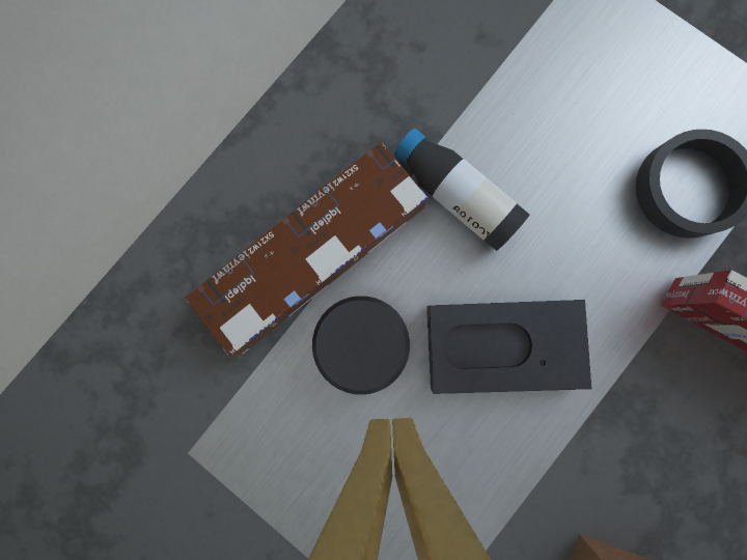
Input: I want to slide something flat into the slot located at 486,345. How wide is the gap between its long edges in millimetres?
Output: approximately 38 millimeters
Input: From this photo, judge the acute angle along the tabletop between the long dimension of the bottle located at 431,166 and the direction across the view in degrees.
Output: approximately 42°
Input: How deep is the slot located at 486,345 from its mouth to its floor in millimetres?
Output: approximately 8 millimeters
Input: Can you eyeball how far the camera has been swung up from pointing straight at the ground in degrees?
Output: approximately 5°
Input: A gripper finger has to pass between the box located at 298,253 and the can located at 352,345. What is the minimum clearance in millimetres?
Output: approximately 20 millimeters
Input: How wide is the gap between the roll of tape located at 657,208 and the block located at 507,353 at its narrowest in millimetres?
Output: approximately 104 millimeters
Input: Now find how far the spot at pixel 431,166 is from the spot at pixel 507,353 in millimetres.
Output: approximately 176 millimeters
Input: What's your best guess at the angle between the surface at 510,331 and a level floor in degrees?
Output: approximately 0°
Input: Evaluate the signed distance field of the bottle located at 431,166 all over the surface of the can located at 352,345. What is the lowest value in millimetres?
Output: approximately 100 millimeters
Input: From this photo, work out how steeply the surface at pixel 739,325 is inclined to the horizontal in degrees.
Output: approximately 90°
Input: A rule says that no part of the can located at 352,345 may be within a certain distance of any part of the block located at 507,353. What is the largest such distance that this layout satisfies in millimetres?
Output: approximately 18 millimeters
